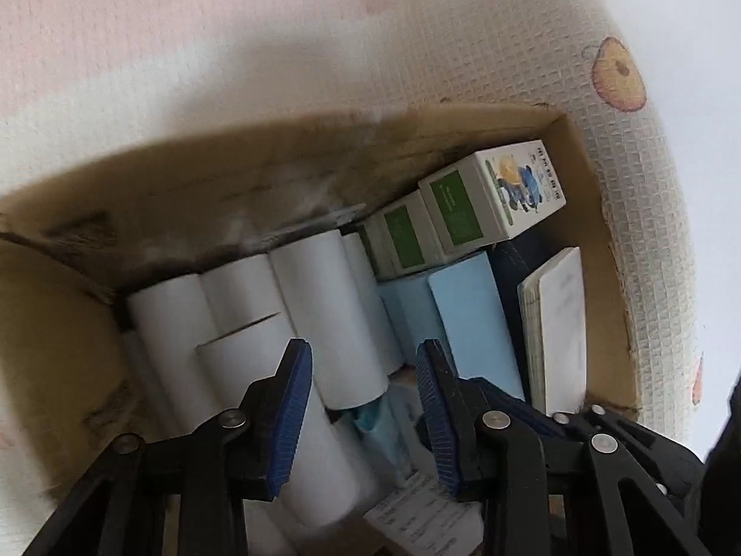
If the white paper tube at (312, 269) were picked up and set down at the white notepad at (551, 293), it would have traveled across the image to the right.
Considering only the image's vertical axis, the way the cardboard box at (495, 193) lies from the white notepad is up.
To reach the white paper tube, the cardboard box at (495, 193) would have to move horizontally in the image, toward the left.
